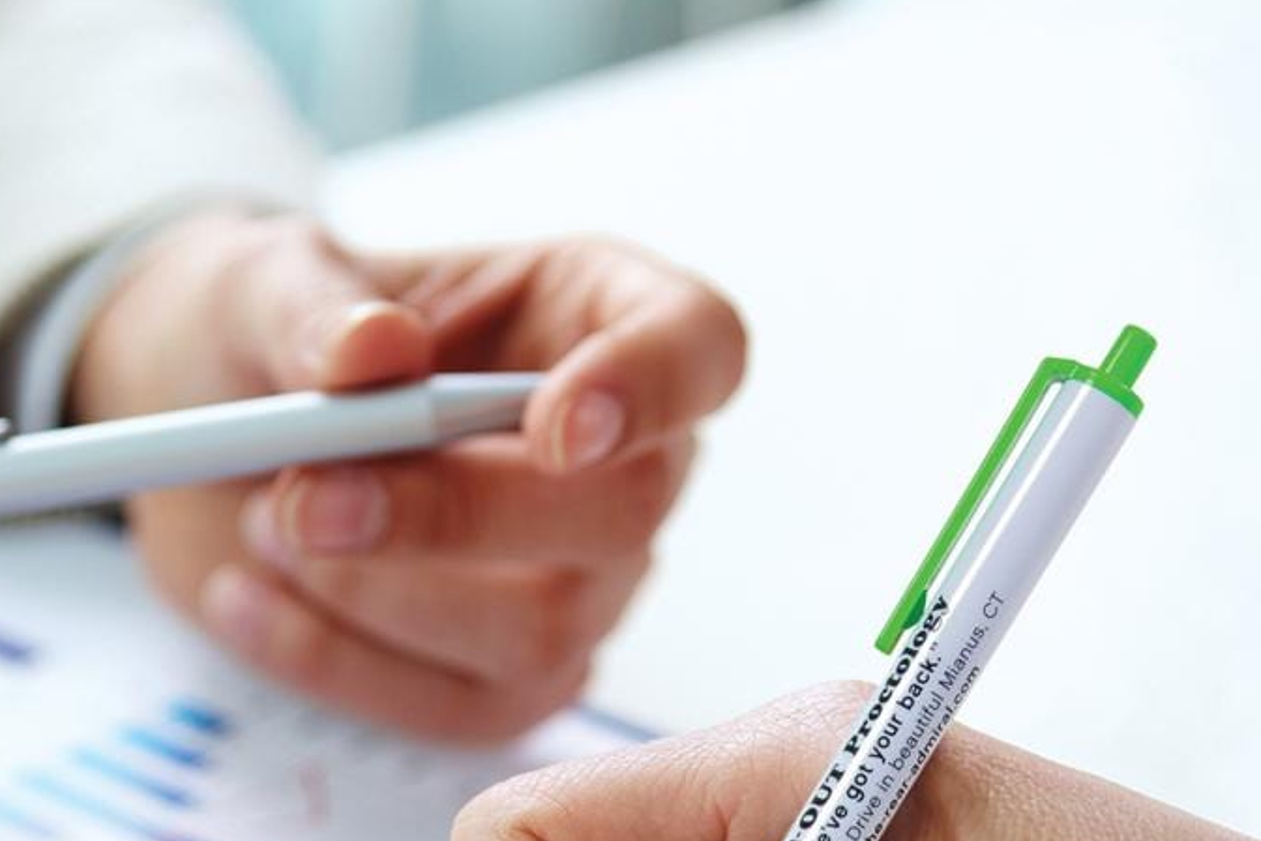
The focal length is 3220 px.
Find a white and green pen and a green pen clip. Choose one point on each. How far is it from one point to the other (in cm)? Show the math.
White and green pen: at (894, 729), depth ≈ 36.4 cm
Green pen clip: at (1003, 450), depth ≈ 37.1 cm
Difference across the image ≈ 3.5 cm
Depth difference = 37.1 - 36.4 = 0.7 cm
Total distance = sqrt(difference across the image^2 + depth difference^2) = sqrt(3.5^2 + 0.7^2) = 3.6 cm
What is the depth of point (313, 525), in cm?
49.2
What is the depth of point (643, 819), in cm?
38.0
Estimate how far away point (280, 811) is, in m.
0.48
